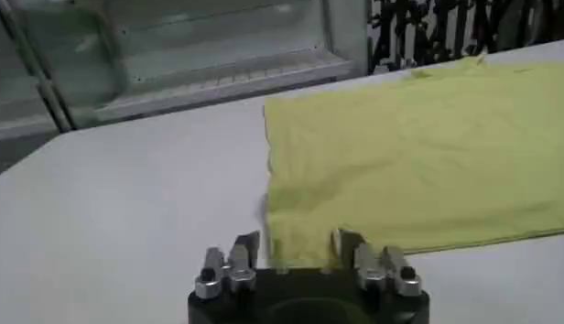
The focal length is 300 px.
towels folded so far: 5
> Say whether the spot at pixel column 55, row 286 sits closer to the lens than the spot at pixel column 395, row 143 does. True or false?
true
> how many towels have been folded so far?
5 towels have been folded so far.
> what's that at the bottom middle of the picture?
it's a dark robot gripper with metallic bits on its fingers.
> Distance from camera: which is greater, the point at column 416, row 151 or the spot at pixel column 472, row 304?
point at column 416, row 151
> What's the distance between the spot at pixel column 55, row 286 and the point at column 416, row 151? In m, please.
0.353
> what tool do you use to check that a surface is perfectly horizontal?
a spirit level
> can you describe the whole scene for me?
a yellow-green cloth is lying flat on a white tabletop, with a dark gripper reaching in from the bottom edge. behind the table there's a pale cabinet or shelf-like unit and some dark clutter.
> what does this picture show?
it shows a gripper over a white table with a yellowish-green piece of fabric spread on it.
